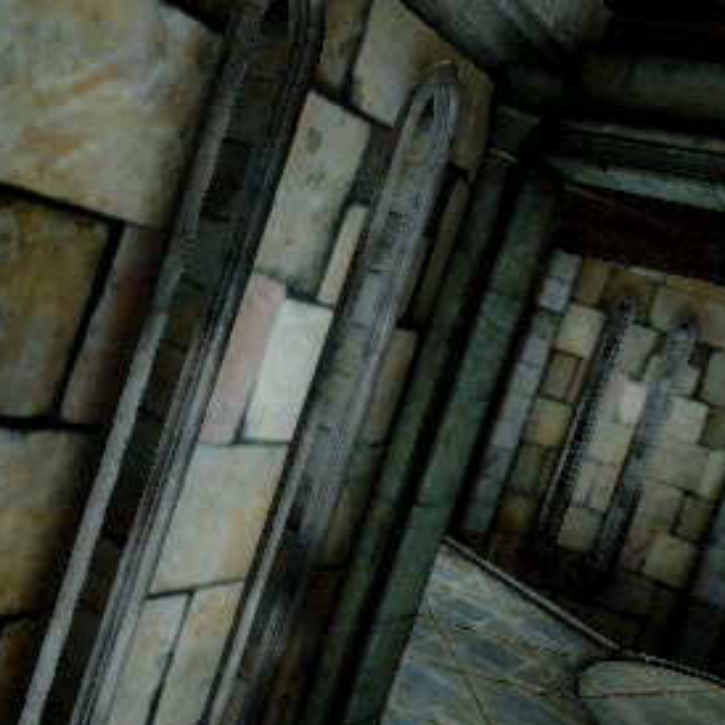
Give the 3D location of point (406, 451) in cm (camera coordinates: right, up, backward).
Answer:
(20, -41, -404)

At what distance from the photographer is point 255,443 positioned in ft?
10.7

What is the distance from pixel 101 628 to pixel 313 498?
108 cm

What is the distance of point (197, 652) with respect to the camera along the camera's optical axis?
11.1 ft

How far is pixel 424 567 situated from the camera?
4501 millimetres

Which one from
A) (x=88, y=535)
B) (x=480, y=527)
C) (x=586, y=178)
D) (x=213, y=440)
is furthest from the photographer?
(x=480, y=527)

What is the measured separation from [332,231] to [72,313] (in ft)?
3.73

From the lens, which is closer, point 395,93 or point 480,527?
point 395,93

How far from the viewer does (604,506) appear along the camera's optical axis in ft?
38.1

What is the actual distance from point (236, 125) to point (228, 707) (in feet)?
8.31

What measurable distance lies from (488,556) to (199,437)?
349 inches

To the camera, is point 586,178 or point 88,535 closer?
point 88,535

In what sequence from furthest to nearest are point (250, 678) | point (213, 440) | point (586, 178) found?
point (586, 178) > point (250, 678) > point (213, 440)

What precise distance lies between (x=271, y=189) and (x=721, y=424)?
10.1 meters

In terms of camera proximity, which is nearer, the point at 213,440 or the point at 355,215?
the point at 213,440

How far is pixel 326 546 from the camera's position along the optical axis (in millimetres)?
3899

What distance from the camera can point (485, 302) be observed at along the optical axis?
4.15 meters

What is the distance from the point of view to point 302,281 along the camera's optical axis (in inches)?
125

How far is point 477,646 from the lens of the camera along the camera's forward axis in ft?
25.4

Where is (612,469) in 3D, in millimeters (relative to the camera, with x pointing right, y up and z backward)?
(3304, -1399, -11535)

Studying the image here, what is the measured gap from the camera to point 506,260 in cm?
414

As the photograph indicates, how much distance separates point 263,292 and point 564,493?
918cm

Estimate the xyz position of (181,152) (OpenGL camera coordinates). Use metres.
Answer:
(-0.56, 0.64, -2.52)
